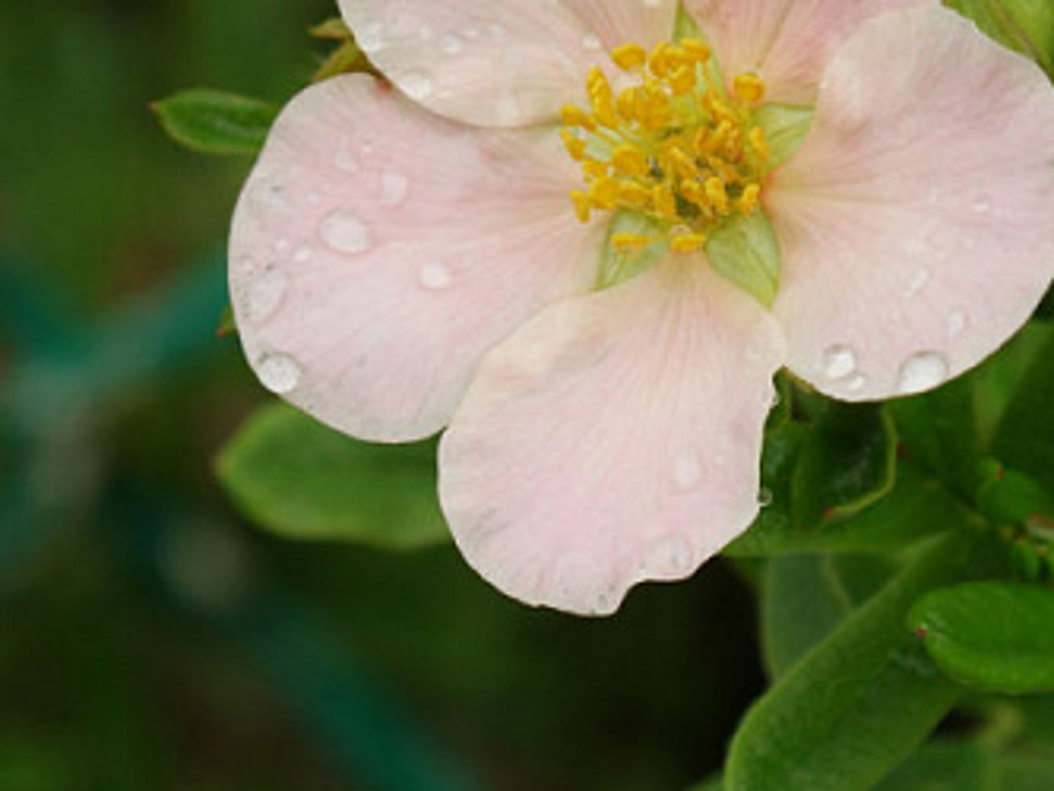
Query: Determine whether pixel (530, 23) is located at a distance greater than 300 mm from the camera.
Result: no
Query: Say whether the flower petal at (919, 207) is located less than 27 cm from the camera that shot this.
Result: yes
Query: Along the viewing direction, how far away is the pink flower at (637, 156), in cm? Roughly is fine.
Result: 13 cm
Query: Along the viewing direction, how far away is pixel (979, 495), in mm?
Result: 132 mm
